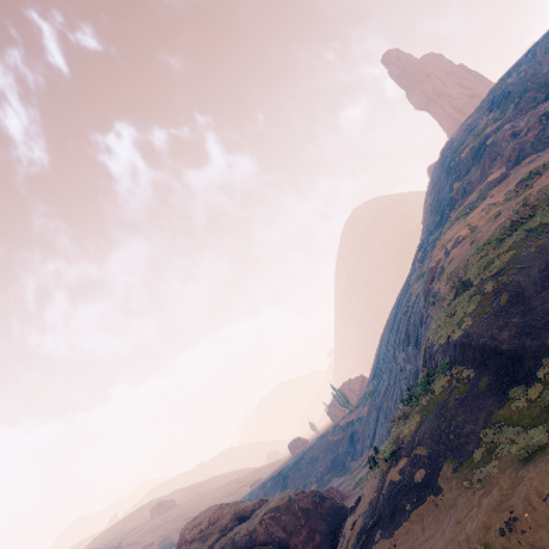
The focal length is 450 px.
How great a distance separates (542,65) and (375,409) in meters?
41.8

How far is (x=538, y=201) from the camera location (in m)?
22.7

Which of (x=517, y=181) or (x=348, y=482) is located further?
(x=348, y=482)

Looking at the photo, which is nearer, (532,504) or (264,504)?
(532,504)

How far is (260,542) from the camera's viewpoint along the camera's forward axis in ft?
65.0

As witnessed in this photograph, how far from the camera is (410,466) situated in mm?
16177

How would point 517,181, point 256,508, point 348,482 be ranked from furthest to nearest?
point 348,482, point 517,181, point 256,508

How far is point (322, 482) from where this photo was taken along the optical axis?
193ft

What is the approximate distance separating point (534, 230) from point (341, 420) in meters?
46.6

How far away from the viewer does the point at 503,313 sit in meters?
17.1

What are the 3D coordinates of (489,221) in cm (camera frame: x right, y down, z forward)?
(1407, -375, 2994)

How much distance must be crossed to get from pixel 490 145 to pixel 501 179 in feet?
25.8

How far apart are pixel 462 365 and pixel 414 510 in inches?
214

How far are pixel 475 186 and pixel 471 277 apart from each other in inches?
1076

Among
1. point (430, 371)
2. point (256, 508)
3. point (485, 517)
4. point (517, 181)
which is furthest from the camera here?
point (517, 181)

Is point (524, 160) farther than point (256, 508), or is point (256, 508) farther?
point (524, 160)

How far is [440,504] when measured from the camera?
14141 millimetres

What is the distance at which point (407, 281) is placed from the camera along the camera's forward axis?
59079mm

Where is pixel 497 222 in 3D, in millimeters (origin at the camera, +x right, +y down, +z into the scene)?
(13322, -3333, 27312)

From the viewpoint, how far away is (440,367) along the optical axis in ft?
60.2

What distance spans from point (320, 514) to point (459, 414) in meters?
7.76

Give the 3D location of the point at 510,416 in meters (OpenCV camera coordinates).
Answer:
(6.95, 4.03, 14.33)

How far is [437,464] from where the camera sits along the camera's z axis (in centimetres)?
1542
